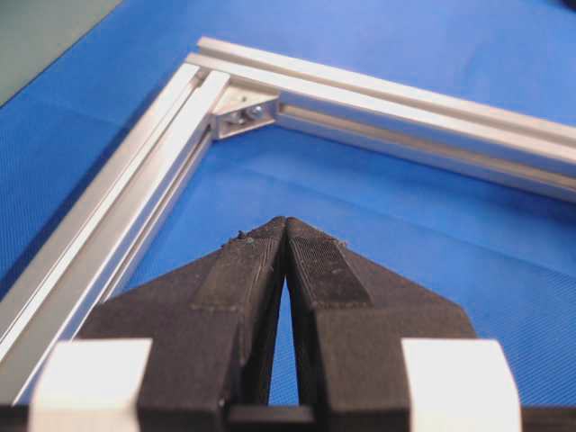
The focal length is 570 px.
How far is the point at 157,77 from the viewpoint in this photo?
0.360 m

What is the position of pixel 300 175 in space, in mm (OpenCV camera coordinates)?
(12, -20, 312)

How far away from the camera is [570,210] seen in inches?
12.19

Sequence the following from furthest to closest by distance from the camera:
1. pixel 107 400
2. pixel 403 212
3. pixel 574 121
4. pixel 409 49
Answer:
pixel 409 49 → pixel 574 121 → pixel 403 212 → pixel 107 400

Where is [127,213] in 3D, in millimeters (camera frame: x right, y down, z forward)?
(-67, 1, 256)

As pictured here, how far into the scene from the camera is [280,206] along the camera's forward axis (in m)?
0.296

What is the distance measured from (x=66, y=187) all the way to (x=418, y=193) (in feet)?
0.610

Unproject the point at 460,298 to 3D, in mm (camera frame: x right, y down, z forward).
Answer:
(85, 40, 267)

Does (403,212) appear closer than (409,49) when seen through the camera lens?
Yes

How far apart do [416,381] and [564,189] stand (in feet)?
0.925

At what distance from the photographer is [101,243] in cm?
24.5

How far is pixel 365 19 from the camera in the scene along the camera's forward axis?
1.390 feet

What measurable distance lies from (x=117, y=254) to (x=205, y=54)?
0.153m

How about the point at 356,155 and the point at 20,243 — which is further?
the point at 356,155

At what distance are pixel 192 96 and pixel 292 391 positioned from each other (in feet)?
0.557

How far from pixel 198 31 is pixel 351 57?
0.107 metres

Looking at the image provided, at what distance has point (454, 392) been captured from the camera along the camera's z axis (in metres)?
0.063

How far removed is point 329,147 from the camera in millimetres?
329

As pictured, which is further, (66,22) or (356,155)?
(66,22)

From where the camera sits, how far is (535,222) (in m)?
0.302

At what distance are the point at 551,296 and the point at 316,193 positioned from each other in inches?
4.92

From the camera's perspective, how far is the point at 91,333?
0.239ft

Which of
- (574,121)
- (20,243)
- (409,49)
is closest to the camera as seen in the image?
(20,243)
